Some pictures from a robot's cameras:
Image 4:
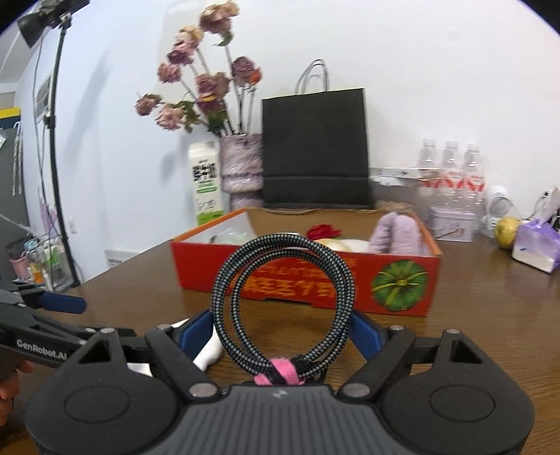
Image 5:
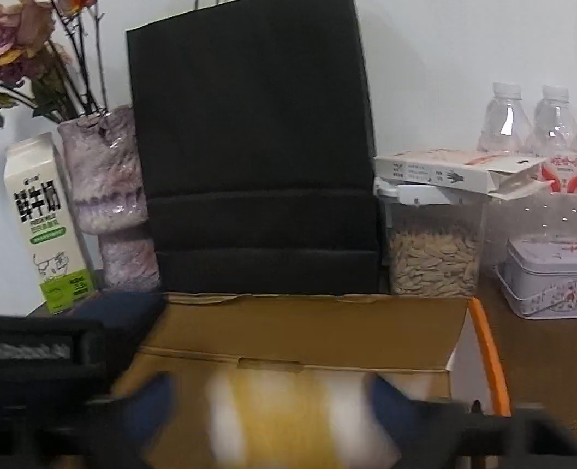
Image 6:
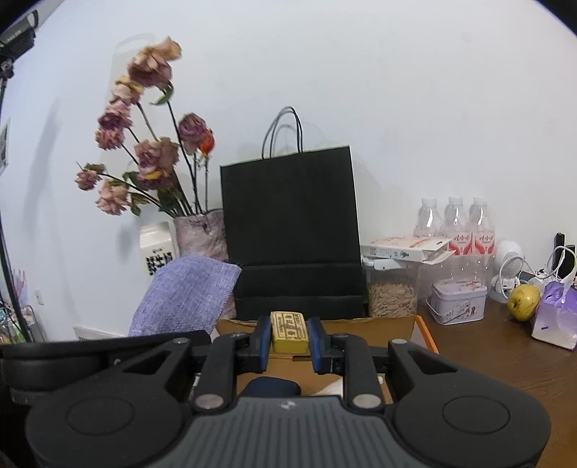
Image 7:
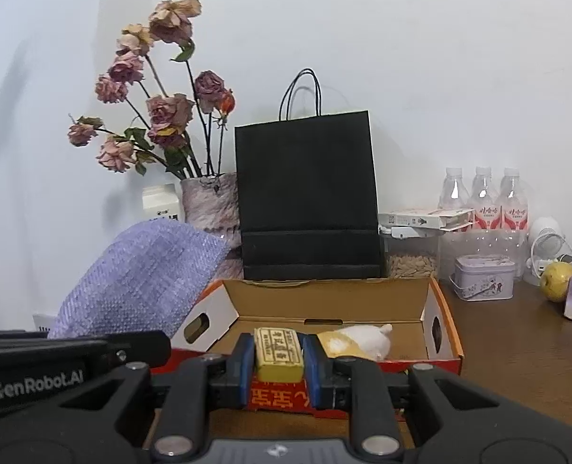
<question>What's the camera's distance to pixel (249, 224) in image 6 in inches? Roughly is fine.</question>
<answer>20 inches</answer>
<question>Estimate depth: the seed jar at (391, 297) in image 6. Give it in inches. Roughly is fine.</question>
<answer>19 inches</answer>
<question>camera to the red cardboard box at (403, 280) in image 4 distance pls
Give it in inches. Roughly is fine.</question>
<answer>9 inches</answer>
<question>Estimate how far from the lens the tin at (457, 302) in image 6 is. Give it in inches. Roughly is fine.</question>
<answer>16 inches</answer>
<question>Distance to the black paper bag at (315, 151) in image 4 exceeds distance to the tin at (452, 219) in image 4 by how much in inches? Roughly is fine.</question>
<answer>3 inches</answer>
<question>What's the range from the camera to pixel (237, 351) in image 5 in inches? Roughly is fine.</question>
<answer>13 inches</answer>
